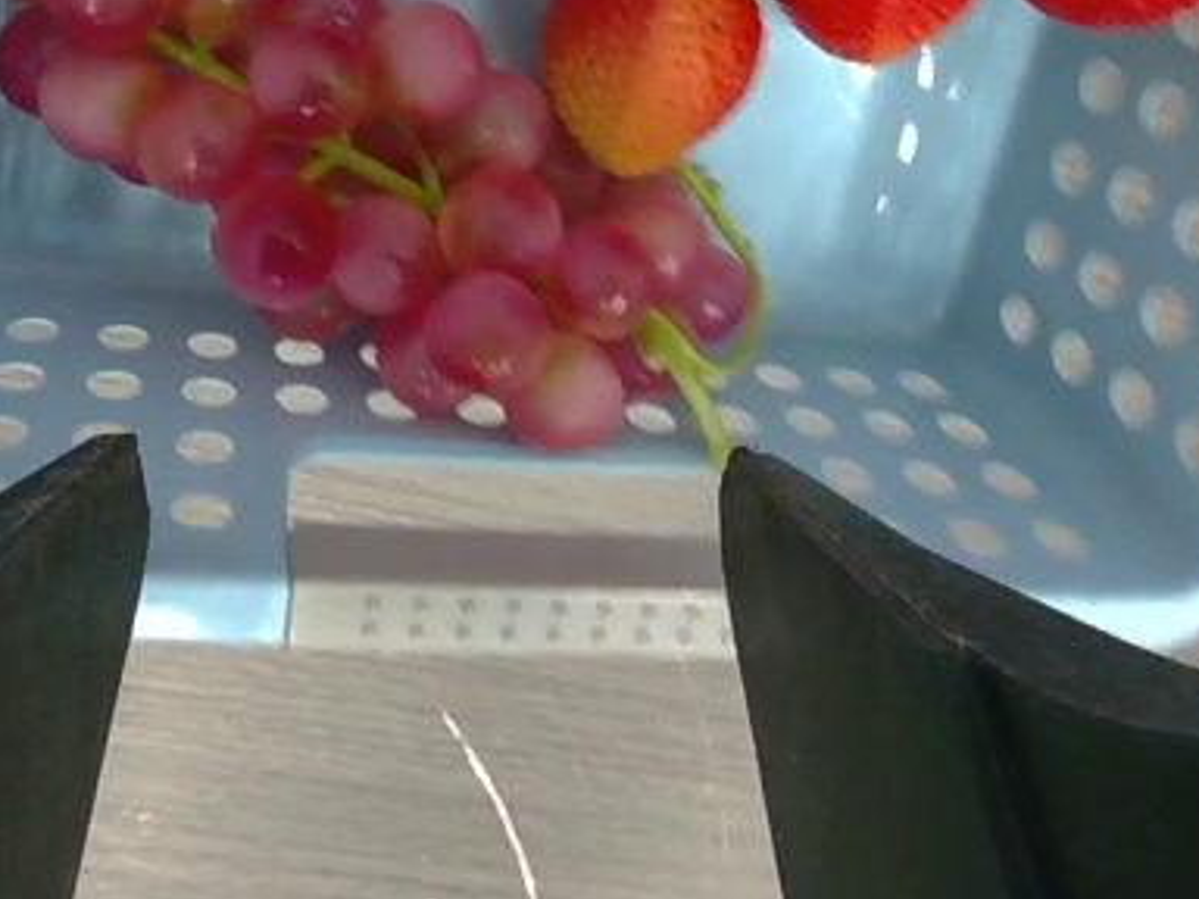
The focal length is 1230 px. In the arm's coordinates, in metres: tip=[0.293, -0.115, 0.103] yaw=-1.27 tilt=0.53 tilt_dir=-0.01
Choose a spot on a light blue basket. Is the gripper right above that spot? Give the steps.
Light blue basket: at (1094, 276)
Where the gripper would land: (390, 355)
Error right in the image ≈ 0.122 m
Error up in the image ≈ 0.004 m
Image right, in the arm's axes = (cos(yaw), sin(yaw)) = (cos(-1.27), sin(-1.27)) = (0.296, -0.955)
Image up, in the arm's axes = (-sin(yaw), cos(yaw)) = (0.955, 0.296)
Move = error right × image right + error up × image up = 0.122 × (0.296, -0.955) + 0.004 × (0.955, 0.296) = (0.040, -0.115) m
New position = tip + move = (0.293, -0.115) + (0.040, -0.115) = (0.333, -0.230) m
Length of the move = √(0.040² + (-0.115)²) = 0.122 m
Lined up (within 0.02 m)? 0.122 ≥ 0.02, so no
